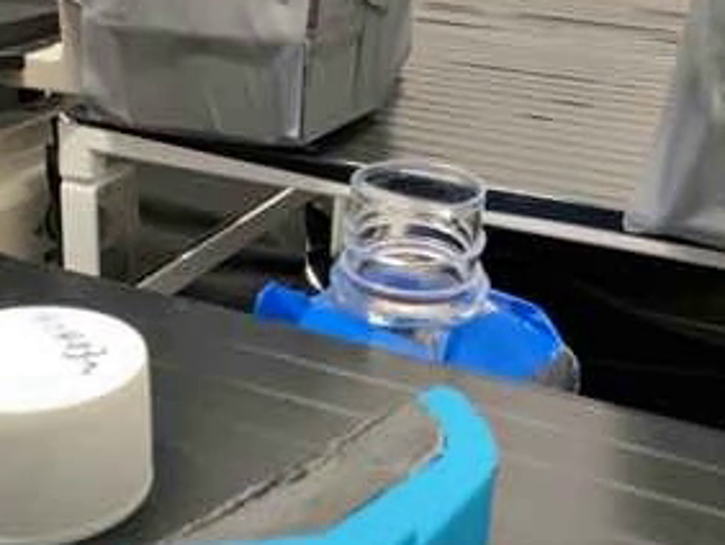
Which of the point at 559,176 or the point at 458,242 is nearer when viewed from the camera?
the point at 458,242

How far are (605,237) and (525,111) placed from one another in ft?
0.401

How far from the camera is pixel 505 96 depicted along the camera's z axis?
1.568 feet

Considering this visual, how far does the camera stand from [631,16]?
696mm

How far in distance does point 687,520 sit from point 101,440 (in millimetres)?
98

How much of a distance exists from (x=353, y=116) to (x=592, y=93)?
134 millimetres

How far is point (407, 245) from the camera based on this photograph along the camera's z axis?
0.271 m

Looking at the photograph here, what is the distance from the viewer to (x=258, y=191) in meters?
0.584

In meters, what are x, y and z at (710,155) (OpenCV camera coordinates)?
(0.091, -0.031, 0.301)

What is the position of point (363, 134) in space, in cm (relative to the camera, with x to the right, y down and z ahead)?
(0.0, -5.0, 40.6)

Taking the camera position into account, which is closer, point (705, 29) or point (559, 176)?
point (705, 29)

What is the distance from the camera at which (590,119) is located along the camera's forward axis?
448 mm

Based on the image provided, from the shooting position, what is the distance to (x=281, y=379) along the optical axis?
230 millimetres

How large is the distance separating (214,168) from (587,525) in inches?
9.19

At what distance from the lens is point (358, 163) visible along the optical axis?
37.0 centimetres

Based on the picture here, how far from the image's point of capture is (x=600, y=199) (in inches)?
13.92

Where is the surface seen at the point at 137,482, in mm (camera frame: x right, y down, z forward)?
(-37, 35, 183)

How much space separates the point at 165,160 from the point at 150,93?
0.026 m

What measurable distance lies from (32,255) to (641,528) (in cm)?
32.9

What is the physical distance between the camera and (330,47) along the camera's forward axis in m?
0.373
